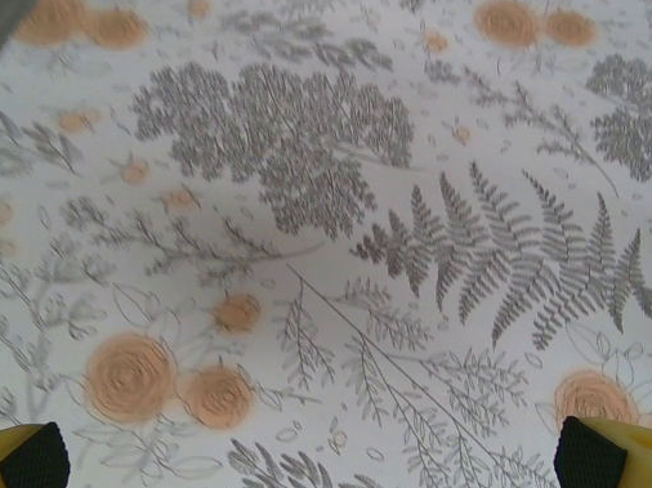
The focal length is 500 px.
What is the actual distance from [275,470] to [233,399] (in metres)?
0.04

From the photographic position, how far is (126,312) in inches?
9.05

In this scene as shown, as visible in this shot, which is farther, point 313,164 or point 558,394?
point 313,164

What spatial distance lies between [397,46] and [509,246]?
13.9 centimetres

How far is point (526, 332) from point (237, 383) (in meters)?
0.14

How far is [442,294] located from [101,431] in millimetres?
171

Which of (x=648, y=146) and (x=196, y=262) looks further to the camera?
(x=648, y=146)

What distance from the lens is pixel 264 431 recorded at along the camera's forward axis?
21.7 centimetres

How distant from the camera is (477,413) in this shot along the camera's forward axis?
232mm

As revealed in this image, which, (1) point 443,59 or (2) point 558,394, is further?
(1) point 443,59

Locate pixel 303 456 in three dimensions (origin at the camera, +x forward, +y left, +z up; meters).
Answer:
(0.215, 0.010, -0.093)

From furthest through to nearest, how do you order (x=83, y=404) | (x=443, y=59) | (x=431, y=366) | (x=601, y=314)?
(x=443, y=59), (x=601, y=314), (x=431, y=366), (x=83, y=404)

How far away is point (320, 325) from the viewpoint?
23.9 centimetres

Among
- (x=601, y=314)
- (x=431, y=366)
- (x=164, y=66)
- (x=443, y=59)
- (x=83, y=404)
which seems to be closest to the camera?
(x=83, y=404)

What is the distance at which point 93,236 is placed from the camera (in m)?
0.24

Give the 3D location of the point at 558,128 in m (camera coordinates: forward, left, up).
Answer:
(0.301, -0.135, 0.067)

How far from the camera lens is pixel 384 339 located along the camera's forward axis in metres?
0.24

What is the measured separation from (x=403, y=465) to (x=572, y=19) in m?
0.30

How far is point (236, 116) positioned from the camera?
27.8cm

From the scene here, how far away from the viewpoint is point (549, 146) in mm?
295

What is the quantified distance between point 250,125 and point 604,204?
0.657 feet

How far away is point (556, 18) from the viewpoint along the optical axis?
334mm

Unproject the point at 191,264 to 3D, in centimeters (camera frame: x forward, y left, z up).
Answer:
(24.3, 6.6, -1.0)
